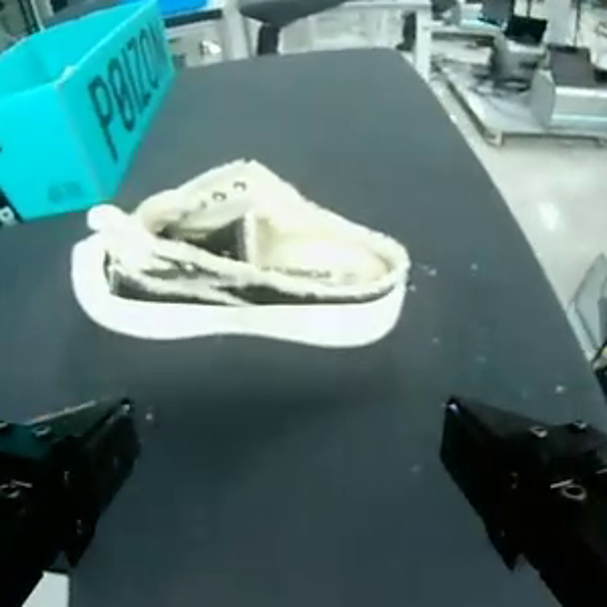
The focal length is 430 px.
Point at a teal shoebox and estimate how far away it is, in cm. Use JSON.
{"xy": [39, 134], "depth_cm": 37.7}
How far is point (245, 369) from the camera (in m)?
0.294
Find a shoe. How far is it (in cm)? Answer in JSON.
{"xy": [209, 280], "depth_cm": 29.1}
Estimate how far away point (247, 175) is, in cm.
28.7
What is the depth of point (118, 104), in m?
0.475
